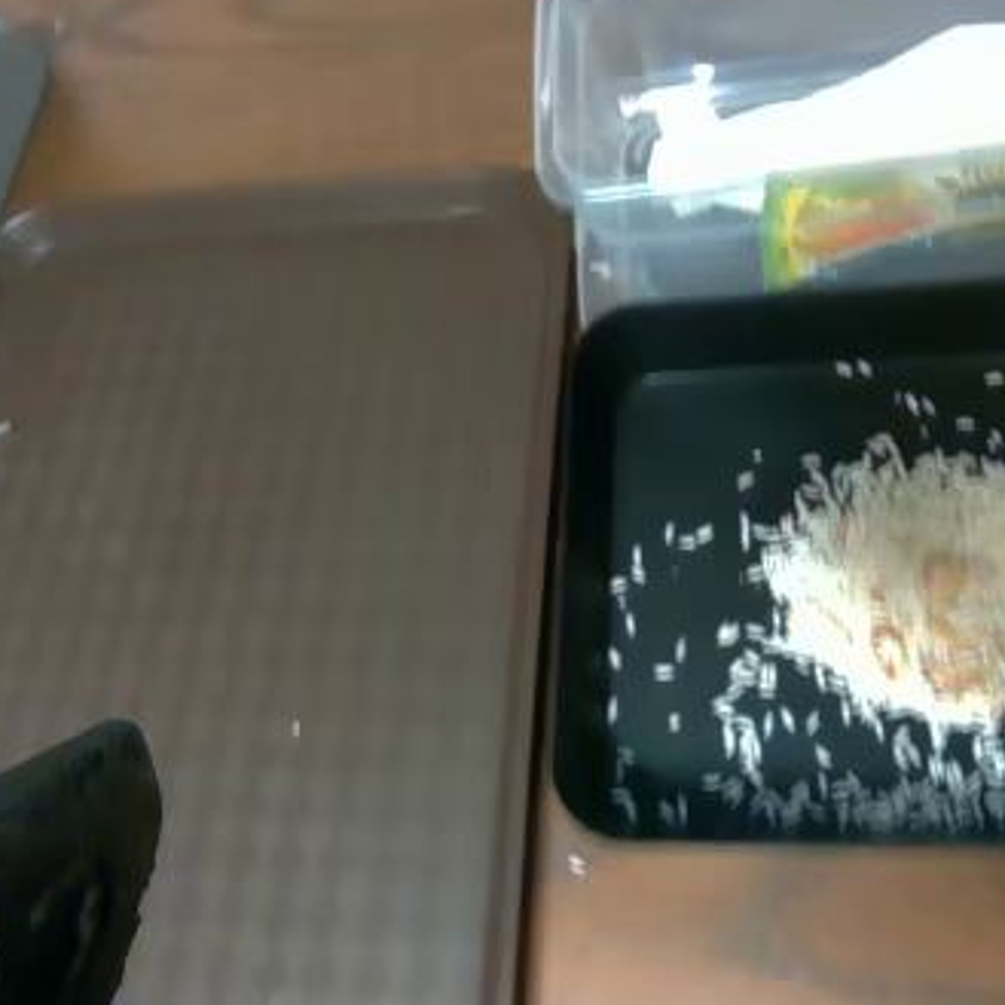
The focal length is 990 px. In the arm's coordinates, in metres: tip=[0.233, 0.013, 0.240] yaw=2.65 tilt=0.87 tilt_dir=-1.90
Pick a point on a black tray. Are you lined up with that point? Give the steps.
Black tray: pixel (713, 395)
Where the gripper would land if lowered straight down: (775, 878)
Offset right in the image ≈ -0.015 m
Offset up in the image ≈ 0.175 m
Image right, in the arm's axes = (cos(yaw), sin(yaw)) = (cos(2.65), sin(2.65)) = (-0.882, 0.472)
Image up, in the arm's axes = (-sin(yaw), cos(yaw)) = (-0.472, -0.882)
Move = offset right × image right + offset up × image up = -0.015 × (-0.882, 0.472) + 0.175 × (-0.472, -0.882) = (-0.069, -0.161) m
Goal = tip + move = (0.233, 0.013) + (-0.069, -0.161) = (0.164, -0.148) m
Distance to move = √((-0.069)² + (-0.161)²) = 0.175 m
Lined up (within 0.02 m)? 0.175 ≥ 0.02, so no
